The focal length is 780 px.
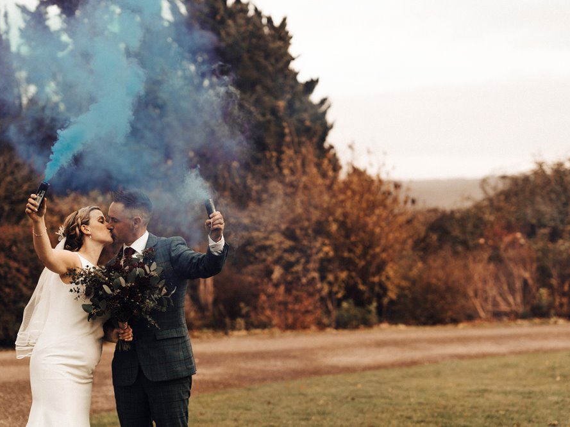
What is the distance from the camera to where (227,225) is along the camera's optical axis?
18.5 m

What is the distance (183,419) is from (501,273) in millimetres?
16122

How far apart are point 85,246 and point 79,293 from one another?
34 centimetres

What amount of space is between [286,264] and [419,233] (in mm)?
5182

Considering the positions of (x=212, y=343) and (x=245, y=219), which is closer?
(x=212, y=343)

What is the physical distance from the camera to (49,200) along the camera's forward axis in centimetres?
1603

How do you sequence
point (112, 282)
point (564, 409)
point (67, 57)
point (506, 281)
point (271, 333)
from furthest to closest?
point (506, 281) > point (271, 333) > point (67, 57) > point (564, 409) > point (112, 282)

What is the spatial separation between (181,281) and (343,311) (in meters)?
13.1

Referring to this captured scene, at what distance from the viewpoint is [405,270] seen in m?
19.3

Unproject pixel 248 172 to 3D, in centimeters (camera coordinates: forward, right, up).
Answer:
(2189, -103, 116)

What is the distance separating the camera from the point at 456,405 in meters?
9.39

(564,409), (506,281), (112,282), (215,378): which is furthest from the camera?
(506,281)

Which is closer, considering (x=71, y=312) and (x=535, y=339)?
(x=71, y=312)

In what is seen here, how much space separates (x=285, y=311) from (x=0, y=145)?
7003 millimetres

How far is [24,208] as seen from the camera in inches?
584

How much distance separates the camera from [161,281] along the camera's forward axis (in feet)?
15.5

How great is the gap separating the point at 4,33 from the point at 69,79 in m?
4.96

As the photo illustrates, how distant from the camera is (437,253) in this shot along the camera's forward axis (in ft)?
71.5

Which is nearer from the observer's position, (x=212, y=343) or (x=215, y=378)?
(x=215, y=378)

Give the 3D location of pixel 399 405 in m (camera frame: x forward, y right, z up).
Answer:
(9.39, 1.39, -2.33)

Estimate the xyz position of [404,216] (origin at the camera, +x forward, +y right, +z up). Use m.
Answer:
(19.20, 2.95, -0.08)

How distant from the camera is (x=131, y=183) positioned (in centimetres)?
709

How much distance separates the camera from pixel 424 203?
25.8m
